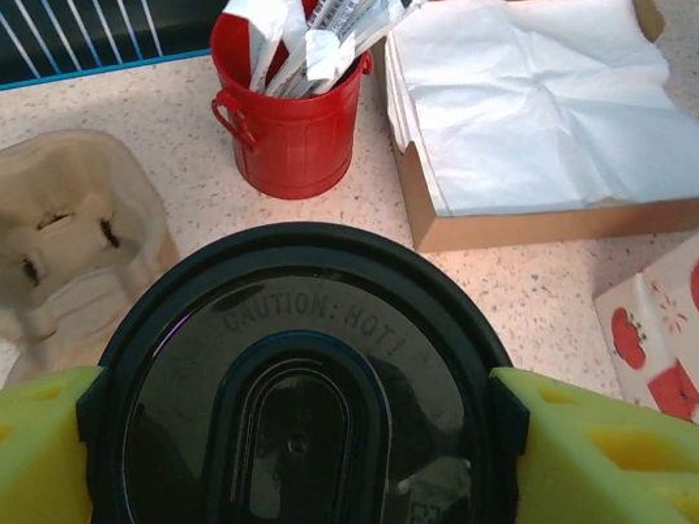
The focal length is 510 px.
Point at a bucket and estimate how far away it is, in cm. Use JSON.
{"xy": [290, 127], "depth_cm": 29.6}
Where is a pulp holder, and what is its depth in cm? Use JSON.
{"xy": [42, 230], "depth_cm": 29.8}
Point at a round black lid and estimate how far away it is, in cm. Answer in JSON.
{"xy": [296, 355], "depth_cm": 9.3}
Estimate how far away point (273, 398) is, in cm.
9.1
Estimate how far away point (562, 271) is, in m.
0.347
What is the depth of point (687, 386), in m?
0.255
